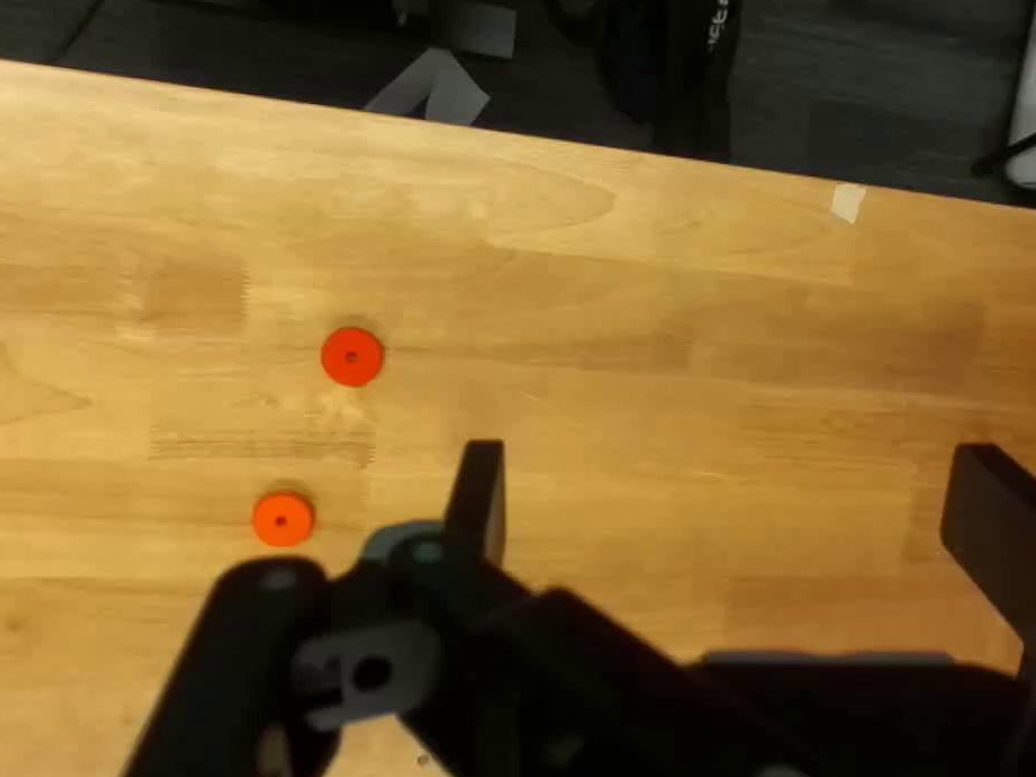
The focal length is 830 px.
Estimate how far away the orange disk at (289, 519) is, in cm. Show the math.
Actual size: about 3.6 cm
Opposite edges: (253, 519), (313, 519)
Size in pixels = 313 - 253 = 60 px
Distance = focal length * actual size / size in pixels = 830 * 3.6 / 60 = 49.8 cm
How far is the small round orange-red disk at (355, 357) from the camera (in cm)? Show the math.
Actual size: about 3.7 cm
Opposite edges: (321, 357), (382, 357)
Size in pixels = 382 - 321 = 61 px
Distance = focal length * actual size / size in pixels = 830 * 3.7 / 61 = 50.3 cm
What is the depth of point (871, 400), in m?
0.620
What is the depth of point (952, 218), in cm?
60.4
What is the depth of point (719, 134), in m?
1.243
